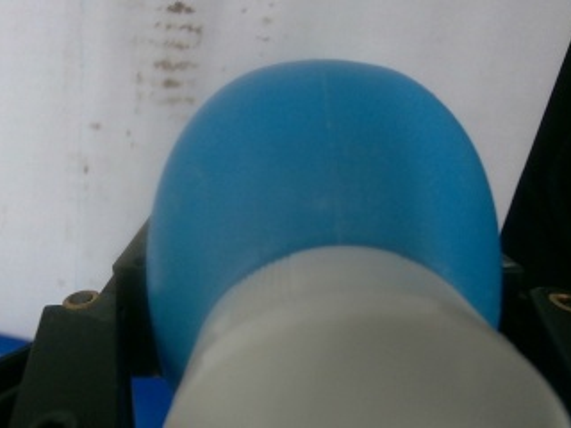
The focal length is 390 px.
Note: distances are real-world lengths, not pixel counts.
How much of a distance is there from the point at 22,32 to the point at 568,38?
342mm

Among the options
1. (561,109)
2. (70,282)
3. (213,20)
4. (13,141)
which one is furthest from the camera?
(561,109)

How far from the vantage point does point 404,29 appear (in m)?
0.242

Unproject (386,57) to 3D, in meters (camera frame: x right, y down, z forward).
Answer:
(0.063, -0.098, 0.247)

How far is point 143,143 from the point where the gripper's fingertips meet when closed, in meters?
0.186

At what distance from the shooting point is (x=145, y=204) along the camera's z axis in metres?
0.272

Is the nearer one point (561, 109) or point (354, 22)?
point (354, 22)

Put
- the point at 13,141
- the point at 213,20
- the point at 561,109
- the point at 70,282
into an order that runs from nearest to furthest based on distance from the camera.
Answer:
the point at 213,20
the point at 13,141
the point at 70,282
the point at 561,109

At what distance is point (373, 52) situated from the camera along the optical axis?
246mm

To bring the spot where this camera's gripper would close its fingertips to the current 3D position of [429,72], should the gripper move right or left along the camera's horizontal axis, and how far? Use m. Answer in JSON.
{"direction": "right", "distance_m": 0.088}

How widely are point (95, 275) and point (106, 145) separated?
0.331ft

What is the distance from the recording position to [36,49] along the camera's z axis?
0.243 metres

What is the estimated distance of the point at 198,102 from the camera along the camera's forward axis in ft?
0.830

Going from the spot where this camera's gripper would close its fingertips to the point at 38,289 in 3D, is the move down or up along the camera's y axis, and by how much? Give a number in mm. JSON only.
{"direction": "down", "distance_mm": 52}

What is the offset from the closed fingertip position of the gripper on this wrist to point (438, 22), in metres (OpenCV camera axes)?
(0.090, -0.124, 0.127)

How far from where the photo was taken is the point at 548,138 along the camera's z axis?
329 millimetres

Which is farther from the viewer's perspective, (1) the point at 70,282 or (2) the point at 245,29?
(1) the point at 70,282

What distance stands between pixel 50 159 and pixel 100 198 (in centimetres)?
4.4

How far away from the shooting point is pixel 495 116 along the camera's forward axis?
10.10 inches

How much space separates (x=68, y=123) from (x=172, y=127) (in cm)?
7.3

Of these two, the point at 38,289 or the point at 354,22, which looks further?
the point at 38,289

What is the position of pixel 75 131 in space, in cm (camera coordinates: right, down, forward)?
(-14.5, -5.7, 25.8)

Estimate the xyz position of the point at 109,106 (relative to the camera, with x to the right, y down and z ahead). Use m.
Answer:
(-0.119, -0.073, 0.253)

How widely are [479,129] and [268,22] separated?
0.496 ft

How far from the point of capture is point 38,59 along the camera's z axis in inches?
9.63

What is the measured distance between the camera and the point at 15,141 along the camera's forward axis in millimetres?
260

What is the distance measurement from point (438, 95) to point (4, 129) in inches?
11.58
